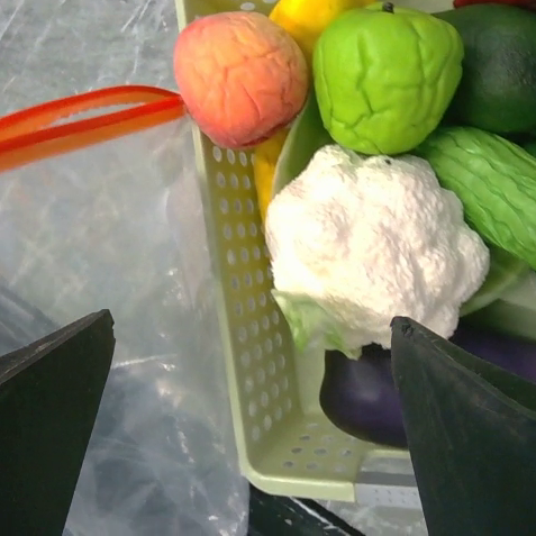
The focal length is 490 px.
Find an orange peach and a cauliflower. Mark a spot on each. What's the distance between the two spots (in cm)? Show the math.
Orange peach: pixel (239, 75), depth: about 21.7 cm
Cauliflower: pixel (372, 250), depth: about 20.2 cm
Offset across the image: about 9.6 cm
Depth offset = 21.7 - 20.2 = 1.5 cm
Total distance = sqrt(offset across the image^2 + depth offset^2) = sqrt(9.6^2 + 1.5^2) = 9.7 cm
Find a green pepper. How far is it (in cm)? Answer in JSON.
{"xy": [384, 73], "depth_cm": 20.3}
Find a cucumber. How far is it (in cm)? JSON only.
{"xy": [524, 211], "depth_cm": 21.6}
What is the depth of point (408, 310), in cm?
19.9
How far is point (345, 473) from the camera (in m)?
0.261
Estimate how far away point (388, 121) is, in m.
0.215
